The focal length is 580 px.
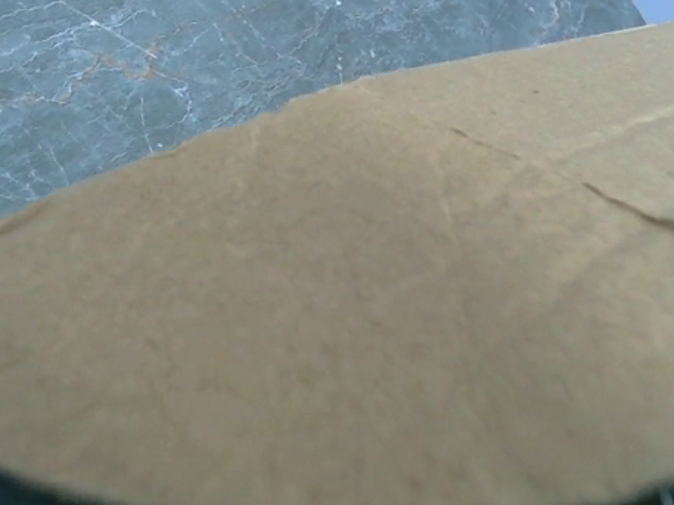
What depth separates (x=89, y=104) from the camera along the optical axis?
0.303m

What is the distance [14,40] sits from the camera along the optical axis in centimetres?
29.5

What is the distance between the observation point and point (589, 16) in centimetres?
60.7

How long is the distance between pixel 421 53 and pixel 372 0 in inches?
2.17

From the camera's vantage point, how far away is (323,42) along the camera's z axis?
1.313 feet

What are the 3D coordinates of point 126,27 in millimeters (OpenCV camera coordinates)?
(-120, -128, 329)

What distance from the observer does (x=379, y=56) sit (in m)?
0.422

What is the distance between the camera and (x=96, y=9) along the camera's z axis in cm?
32.4

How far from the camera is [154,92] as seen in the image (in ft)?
1.061

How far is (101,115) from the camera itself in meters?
0.304

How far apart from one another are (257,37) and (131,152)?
0.406ft

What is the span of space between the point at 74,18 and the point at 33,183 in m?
0.103

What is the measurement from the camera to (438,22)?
471mm

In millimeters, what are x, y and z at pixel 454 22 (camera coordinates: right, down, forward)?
(101, -196, 483)

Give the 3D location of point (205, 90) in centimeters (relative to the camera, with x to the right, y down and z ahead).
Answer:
(-7.7, -9.5, 34.0)

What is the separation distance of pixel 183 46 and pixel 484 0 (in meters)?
0.305
